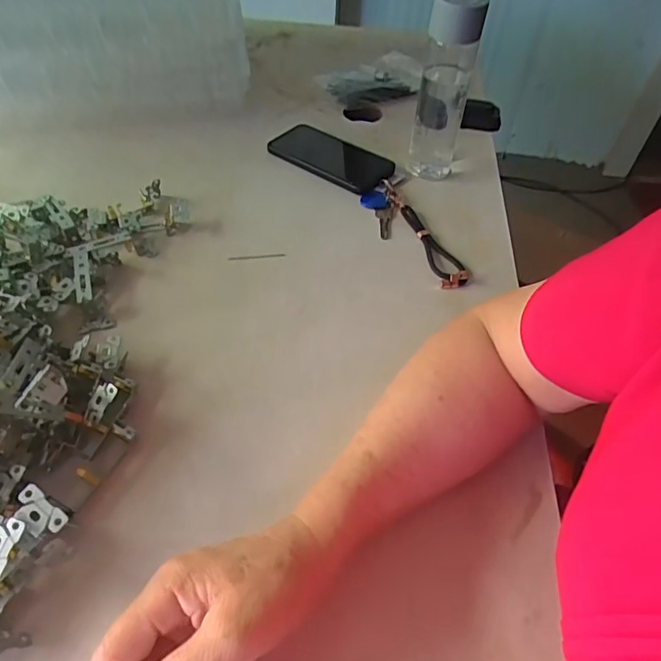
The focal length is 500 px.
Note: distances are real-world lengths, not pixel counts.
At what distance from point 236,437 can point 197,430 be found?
0.033 metres

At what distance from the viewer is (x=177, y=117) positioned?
69.9 cm

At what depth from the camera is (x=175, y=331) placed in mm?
477

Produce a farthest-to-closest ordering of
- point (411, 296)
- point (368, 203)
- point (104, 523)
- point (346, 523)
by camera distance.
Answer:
point (368, 203), point (411, 296), point (104, 523), point (346, 523)

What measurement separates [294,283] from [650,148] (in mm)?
2022

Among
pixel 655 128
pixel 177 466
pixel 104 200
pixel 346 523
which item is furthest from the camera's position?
pixel 655 128

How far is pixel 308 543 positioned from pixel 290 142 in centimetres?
55.5

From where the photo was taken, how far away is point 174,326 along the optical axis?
481 mm

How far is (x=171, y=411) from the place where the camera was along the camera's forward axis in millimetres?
425

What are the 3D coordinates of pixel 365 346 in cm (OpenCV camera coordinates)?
(3.4, 1.5, 48.7)

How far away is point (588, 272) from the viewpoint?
1.029 feet

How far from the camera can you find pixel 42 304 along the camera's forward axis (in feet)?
1.505

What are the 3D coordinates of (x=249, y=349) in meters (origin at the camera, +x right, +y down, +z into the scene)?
(-0.076, 0.018, 0.473)

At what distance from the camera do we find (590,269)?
0.316 meters

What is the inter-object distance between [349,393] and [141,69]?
509 millimetres

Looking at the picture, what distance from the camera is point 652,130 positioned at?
1.867 meters

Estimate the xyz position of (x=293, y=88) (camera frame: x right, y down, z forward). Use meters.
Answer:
(-0.058, -0.380, 0.790)

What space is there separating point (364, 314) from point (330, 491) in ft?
0.761

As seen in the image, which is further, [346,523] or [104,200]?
[104,200]

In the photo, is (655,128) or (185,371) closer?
(185,371)

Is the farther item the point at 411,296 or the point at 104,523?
the point at 411,296

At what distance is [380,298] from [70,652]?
0.382 m

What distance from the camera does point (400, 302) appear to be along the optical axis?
524 mm
